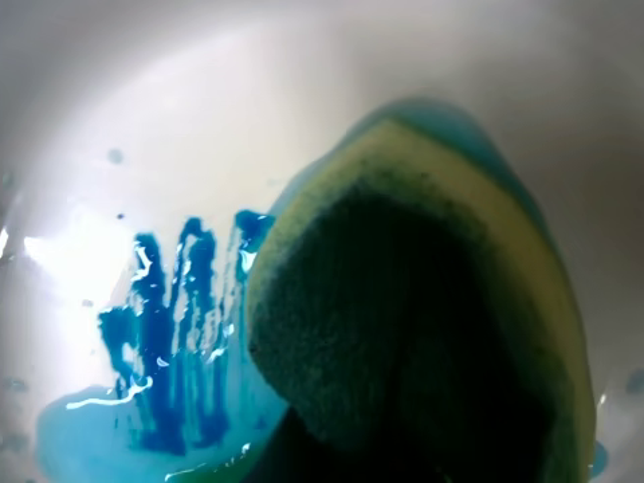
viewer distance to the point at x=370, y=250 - 0.077 m
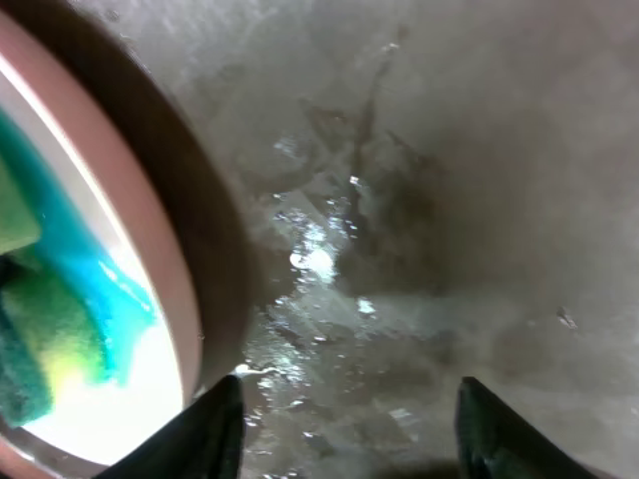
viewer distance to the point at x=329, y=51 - 0.082 m
